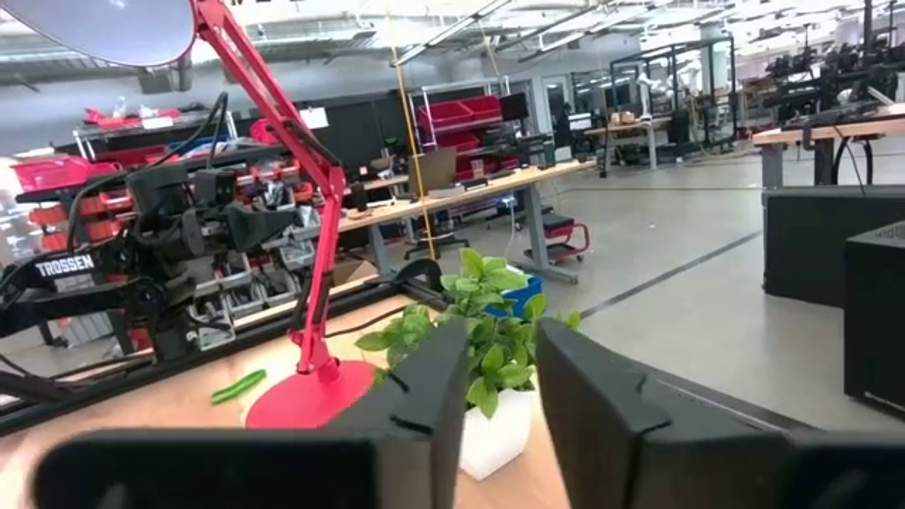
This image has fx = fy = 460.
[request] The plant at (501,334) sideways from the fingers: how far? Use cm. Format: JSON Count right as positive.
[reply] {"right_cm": 2.0}
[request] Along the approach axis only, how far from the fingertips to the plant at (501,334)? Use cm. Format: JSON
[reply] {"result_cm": 16.9}
